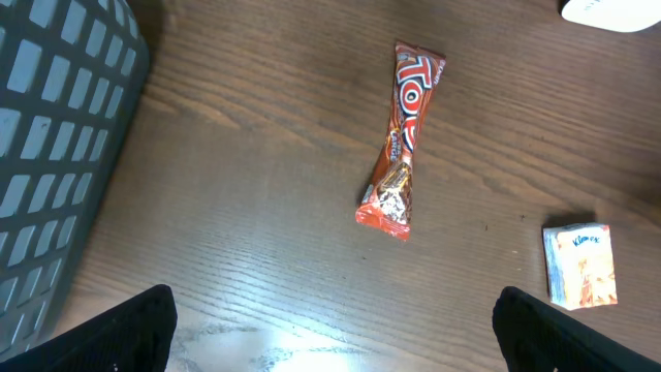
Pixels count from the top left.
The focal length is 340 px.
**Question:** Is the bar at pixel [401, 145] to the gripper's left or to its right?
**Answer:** right

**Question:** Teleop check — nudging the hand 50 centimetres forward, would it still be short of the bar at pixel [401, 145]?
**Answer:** no

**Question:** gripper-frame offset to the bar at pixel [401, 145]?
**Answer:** right: 6.2 centimetres, down: 2.9 centimetres and forward: 22.2 centimetres

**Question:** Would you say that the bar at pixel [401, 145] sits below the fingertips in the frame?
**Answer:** no

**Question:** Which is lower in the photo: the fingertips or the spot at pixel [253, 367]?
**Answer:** the spot at pixel [253, 367]

